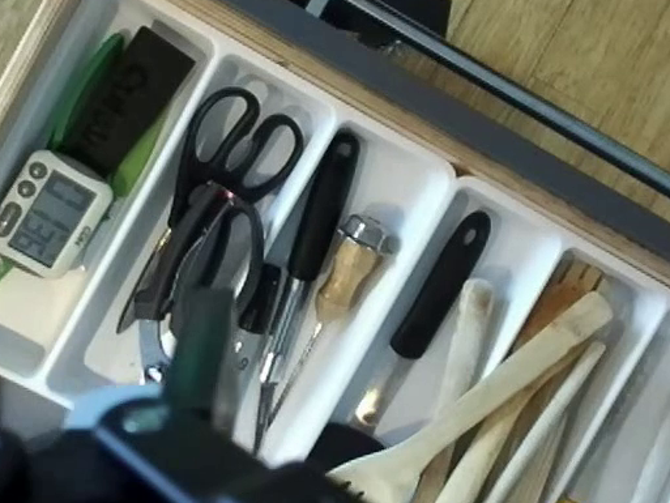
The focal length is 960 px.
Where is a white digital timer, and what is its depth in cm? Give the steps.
Pixel: (47, 213)
Opposite edges: (19, 267), (79, 163)
Apparent size = sqrt((79 - 19)**2 + (267 - 163)**2) = 120 px
Real size ~ 8.5 cm
Distance = focal length * real size / apparent size = 960 * 8.5 / 120 = 68.0 cm
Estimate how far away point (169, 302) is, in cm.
67.2
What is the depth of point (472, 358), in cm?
69.8
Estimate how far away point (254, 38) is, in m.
0.64
